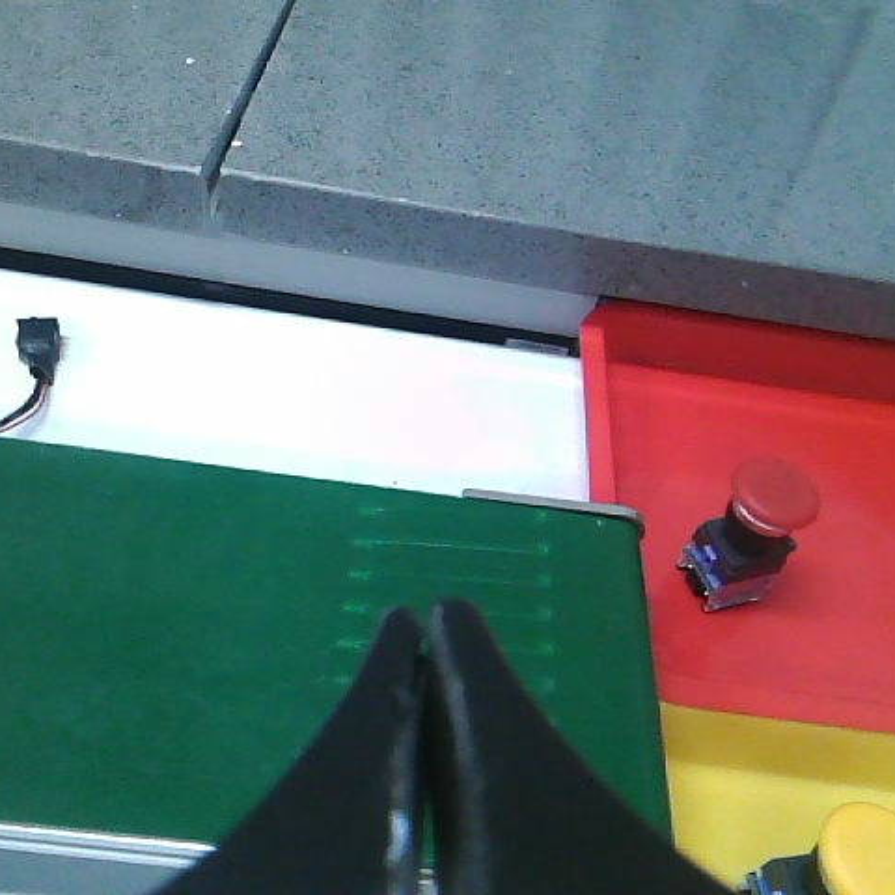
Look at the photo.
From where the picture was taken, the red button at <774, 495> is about 398 mm away.
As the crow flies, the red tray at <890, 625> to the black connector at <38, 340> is 457 mm.
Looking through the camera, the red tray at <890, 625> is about 452 mm away.
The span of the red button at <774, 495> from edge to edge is 36 mm.
